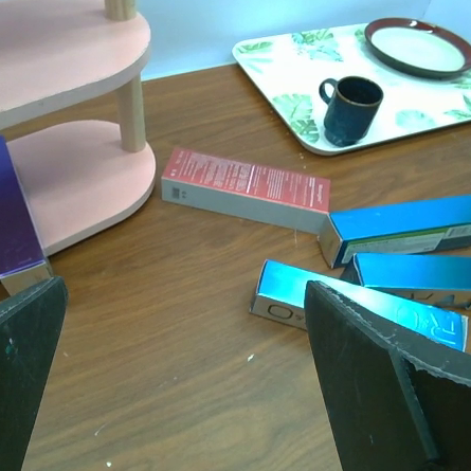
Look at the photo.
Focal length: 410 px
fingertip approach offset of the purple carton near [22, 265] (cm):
13
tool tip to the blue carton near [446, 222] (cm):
41
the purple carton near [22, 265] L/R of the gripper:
left
